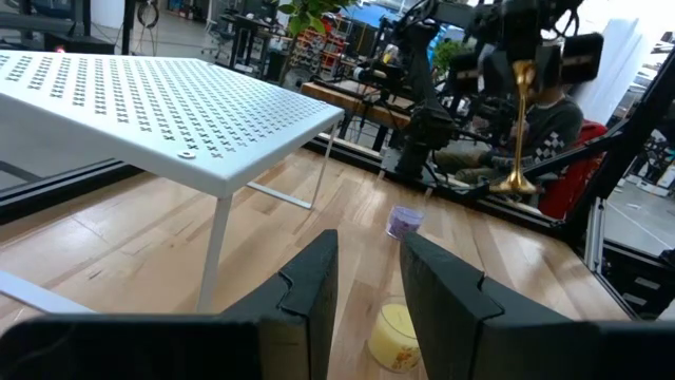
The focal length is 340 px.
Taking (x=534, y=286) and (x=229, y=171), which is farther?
(x=534, y=286)

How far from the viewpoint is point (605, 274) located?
2.704 feet

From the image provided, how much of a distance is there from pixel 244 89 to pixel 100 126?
9.78 inches

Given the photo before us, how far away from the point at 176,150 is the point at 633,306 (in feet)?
3.553

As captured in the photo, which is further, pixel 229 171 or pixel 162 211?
pixel 162 211

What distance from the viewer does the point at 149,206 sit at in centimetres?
42.1

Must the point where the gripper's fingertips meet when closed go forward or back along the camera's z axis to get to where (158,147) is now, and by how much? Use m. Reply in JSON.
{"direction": "forward", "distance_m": 0.088}

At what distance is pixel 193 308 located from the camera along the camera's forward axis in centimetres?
30.1

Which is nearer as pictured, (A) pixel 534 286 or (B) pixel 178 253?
(B) pixel 178 253

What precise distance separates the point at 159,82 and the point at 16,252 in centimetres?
20.0

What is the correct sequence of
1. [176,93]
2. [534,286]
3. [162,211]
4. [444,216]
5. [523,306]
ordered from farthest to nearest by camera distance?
[444,216], [534,286], [162,211], [176,93], [523,306]

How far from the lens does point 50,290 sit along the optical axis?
27.8cm

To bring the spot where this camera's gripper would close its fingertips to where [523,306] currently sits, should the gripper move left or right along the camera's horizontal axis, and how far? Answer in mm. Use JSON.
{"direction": "right", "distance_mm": 23}

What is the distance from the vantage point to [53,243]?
0.324m

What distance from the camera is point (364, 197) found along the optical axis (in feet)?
2.127

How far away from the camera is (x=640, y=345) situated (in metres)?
0.034

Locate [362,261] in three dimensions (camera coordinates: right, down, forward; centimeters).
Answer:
(2.9, 8.9, 44.6)

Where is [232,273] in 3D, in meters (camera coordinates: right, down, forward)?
(-0.112, 0.084, 0.355)

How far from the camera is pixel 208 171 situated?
0.189 meters

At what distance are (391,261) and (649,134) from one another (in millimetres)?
647

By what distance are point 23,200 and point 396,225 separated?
45.5 centimetres

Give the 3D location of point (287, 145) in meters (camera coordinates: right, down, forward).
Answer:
(-0.044, -0.039, 0.283)

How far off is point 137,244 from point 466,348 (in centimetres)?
37.6

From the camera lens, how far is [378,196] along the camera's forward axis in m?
0.676

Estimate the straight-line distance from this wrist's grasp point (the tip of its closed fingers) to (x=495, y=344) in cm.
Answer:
5.9

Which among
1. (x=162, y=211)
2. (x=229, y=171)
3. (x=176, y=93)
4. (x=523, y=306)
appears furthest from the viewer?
(x=162, y=211)

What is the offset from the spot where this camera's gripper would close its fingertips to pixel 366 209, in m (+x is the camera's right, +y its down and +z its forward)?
(0.036, 0.010, 0.493)
